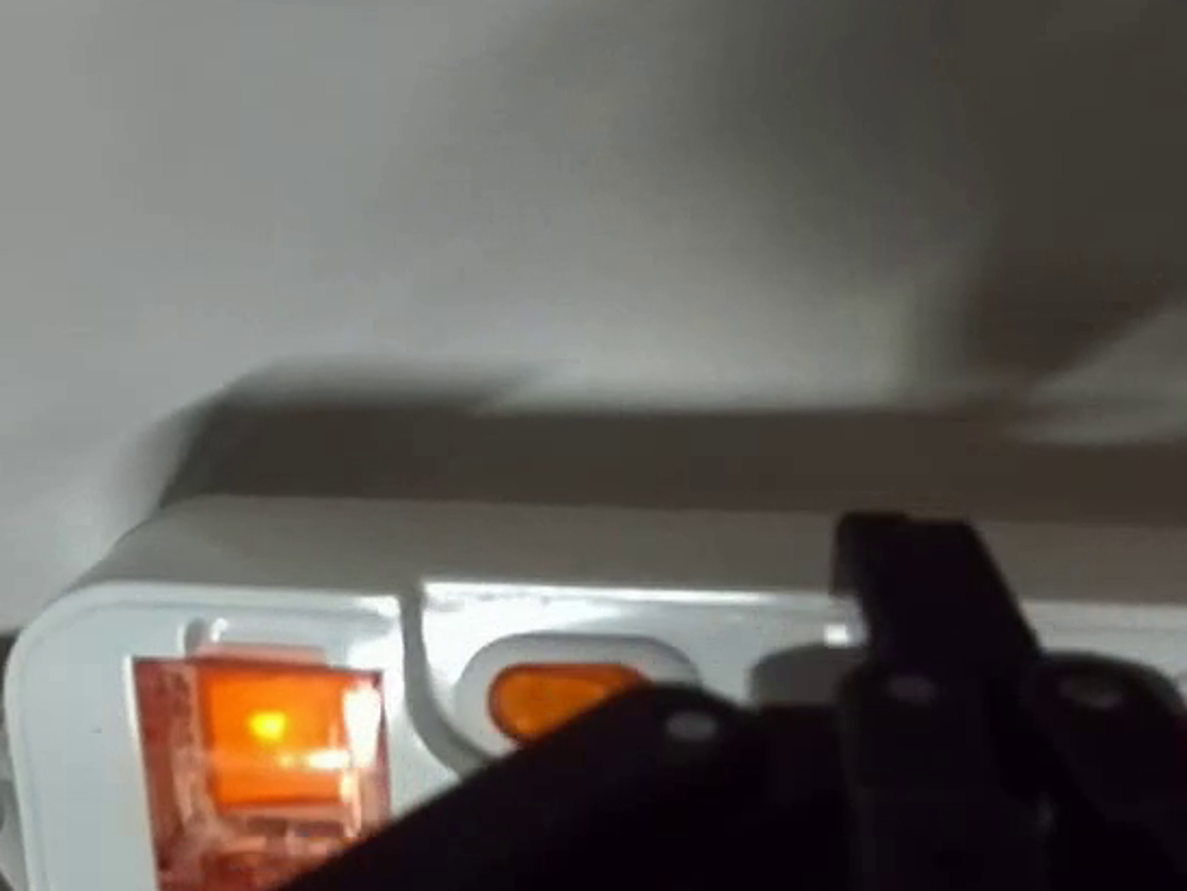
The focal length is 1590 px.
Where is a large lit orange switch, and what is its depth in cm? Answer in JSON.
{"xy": [262, 755], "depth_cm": 20.3}
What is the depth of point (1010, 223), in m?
0.212
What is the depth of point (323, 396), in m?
0.232
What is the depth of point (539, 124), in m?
0.216
